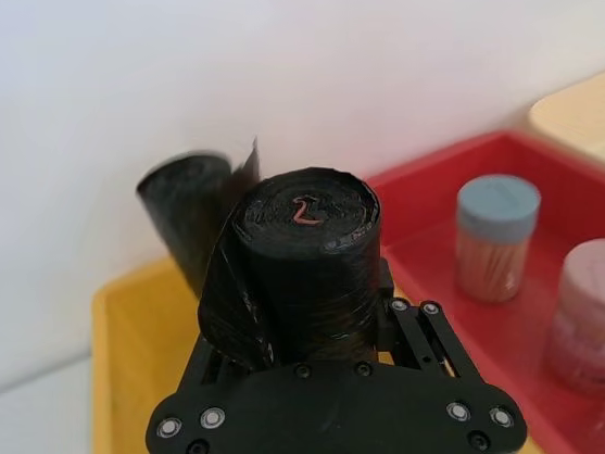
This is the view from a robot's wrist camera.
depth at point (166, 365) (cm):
30
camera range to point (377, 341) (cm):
16
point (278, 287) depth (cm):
13
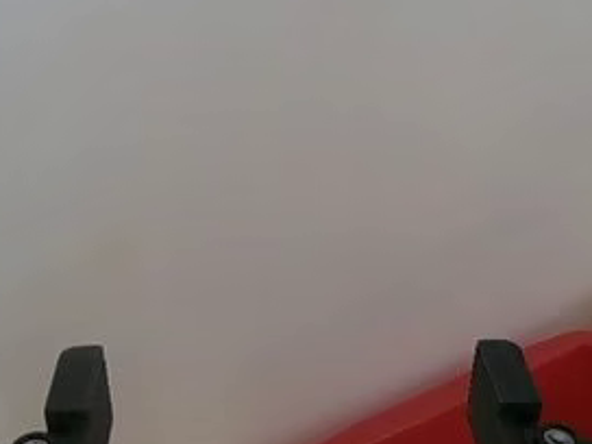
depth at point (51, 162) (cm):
28
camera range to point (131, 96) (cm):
29
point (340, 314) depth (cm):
38
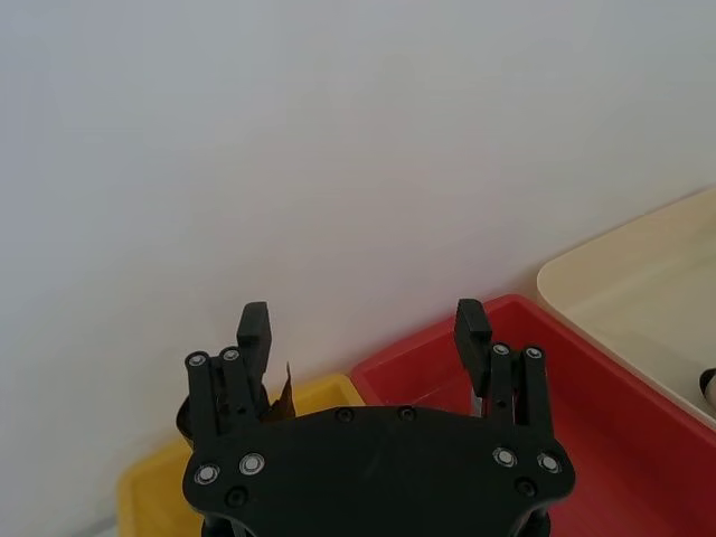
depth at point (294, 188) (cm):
30
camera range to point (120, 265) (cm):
26
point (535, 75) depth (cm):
35
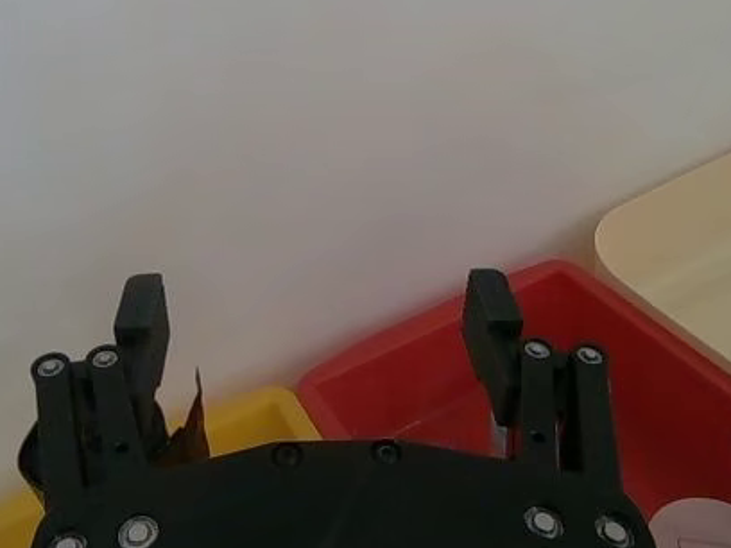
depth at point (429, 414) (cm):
44
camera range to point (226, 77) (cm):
29
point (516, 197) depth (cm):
43
